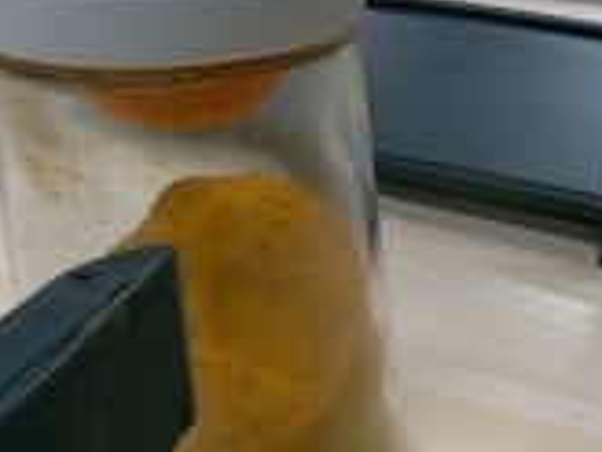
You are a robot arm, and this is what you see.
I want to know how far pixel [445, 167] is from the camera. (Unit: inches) ~12.7 inches
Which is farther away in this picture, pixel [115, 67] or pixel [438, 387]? Pixel [438, 387]
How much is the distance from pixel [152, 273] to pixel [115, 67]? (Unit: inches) ~1.9 inches
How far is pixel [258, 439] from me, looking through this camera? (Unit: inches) ~6.1 inches
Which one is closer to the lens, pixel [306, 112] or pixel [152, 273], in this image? Pixel [152, 273]
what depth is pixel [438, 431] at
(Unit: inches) ~8.5 inches
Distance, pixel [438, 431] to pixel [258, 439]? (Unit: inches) ~3.0 inches
